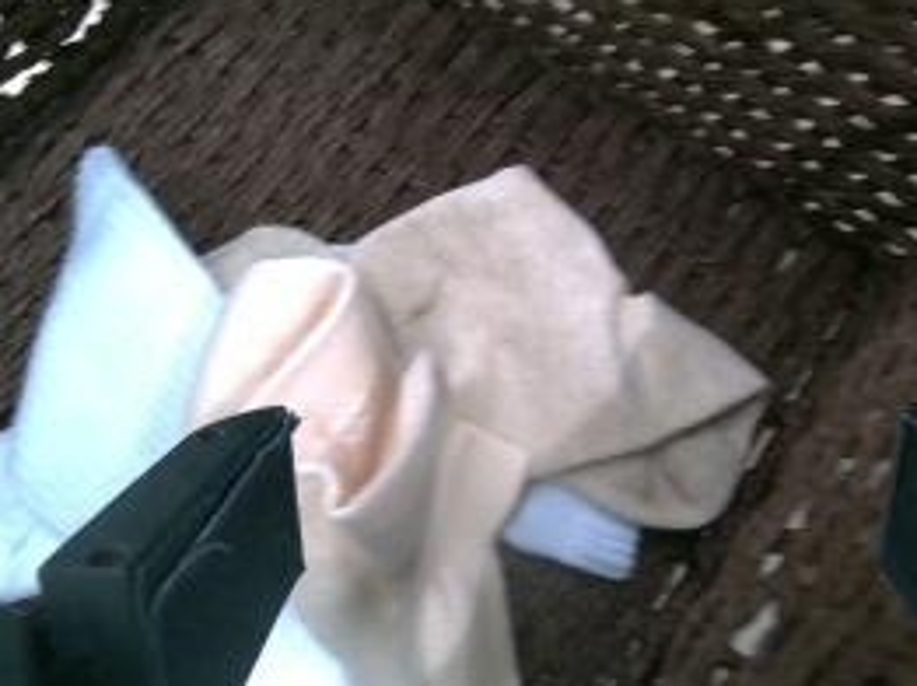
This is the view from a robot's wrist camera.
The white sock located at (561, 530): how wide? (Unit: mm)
17 millimeters
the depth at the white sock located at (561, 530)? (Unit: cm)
20.6 centimeters
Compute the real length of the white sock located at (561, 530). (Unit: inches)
1.3 inches
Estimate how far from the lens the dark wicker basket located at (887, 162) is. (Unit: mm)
200 millimeters
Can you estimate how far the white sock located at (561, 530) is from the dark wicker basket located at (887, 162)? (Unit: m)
0.131 meters
